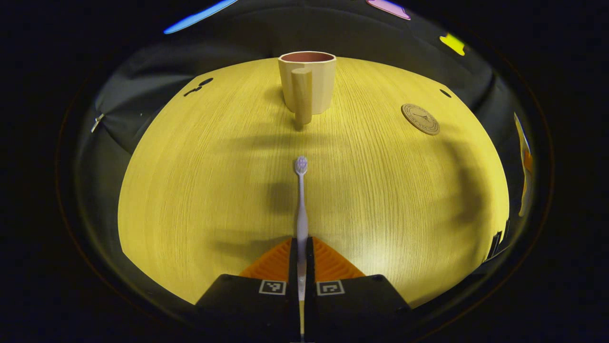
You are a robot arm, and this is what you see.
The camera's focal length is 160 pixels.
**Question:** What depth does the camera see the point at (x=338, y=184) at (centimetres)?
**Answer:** 16.4 centimetres

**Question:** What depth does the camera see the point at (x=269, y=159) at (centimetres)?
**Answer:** 17.8 centimetres

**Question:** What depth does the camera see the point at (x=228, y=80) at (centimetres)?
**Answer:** 28.8 centimetres

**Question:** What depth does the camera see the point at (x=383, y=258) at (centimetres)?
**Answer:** 12.4 centimetres

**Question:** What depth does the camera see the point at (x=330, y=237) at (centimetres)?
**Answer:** 13.9 centimetres

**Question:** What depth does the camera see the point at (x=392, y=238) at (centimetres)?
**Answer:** 13.3 centimetres

